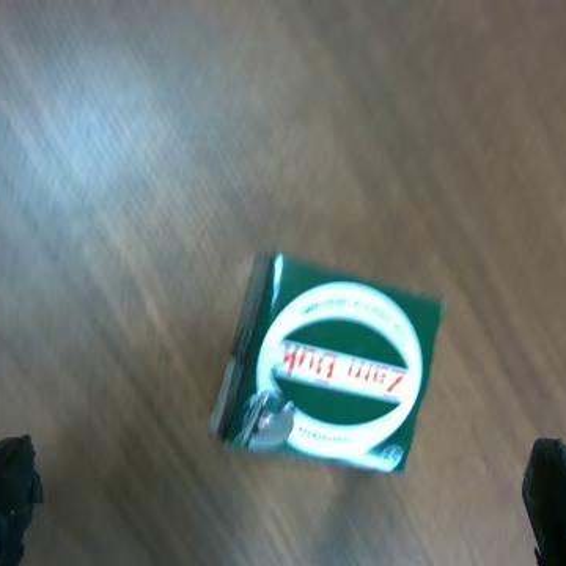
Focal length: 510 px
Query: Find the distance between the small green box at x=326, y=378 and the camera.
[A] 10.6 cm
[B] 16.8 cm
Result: [B] 16.8 cm
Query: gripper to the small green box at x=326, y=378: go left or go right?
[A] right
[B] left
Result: [A] right
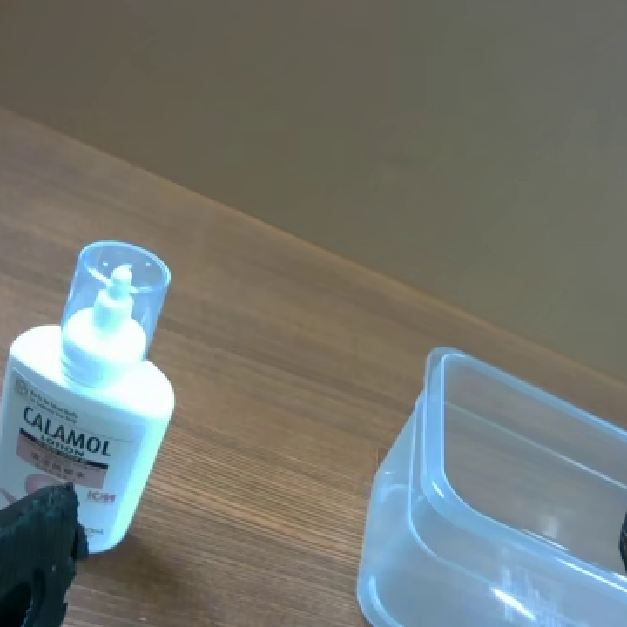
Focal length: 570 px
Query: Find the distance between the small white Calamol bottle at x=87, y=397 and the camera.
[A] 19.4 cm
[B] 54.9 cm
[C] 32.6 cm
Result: [A] 19.4 cm
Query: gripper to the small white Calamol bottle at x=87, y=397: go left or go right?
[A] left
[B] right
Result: [A] left
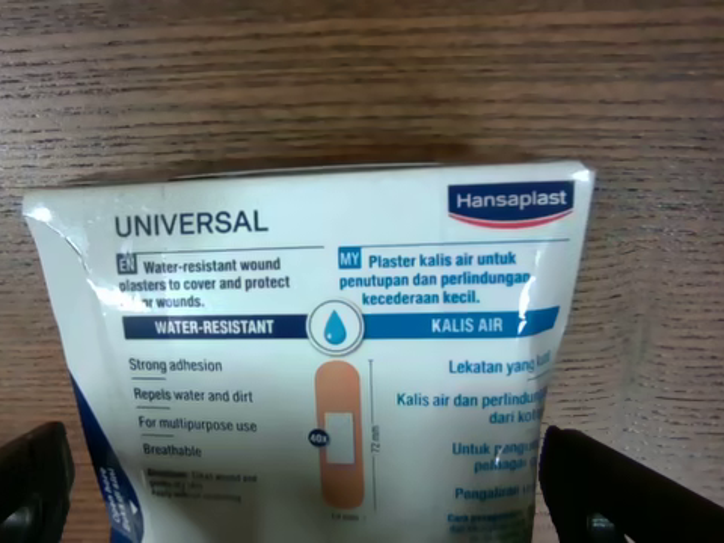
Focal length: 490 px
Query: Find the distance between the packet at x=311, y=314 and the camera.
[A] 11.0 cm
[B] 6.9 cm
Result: [B] 6.9 cm
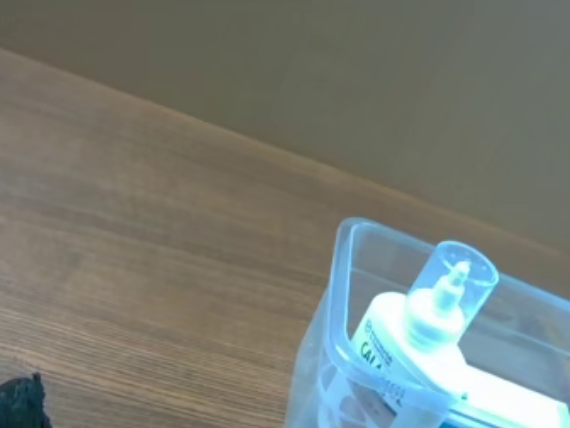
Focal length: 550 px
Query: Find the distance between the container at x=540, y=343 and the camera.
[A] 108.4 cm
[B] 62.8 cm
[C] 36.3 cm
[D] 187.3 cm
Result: [C] 36.3 cm
